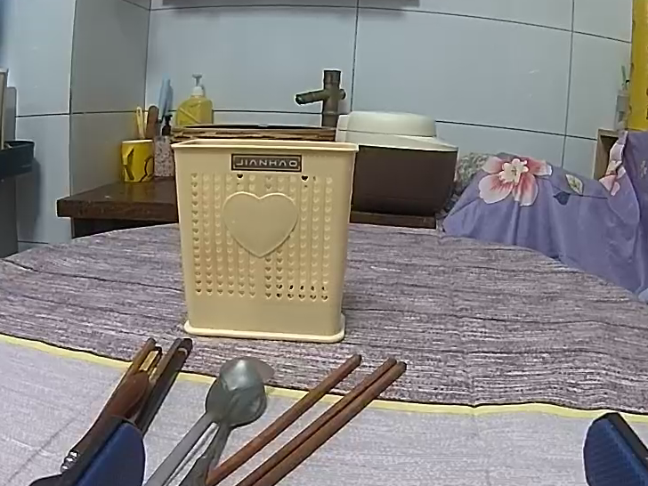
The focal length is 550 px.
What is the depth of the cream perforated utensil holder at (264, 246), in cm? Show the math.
Actual size ≈ 13.2 cm
Edges: (181, 237), (346, 242)
Size in the image = sqrt((346 - 181)^2 + (242 - 237)^2) = 165 px
Depth = focal length * actual size / size in the image = 550 * 13.2 / 165 = 44.0 cm
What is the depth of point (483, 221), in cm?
100.8
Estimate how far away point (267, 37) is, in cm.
140.5
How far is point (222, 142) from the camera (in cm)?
40.1
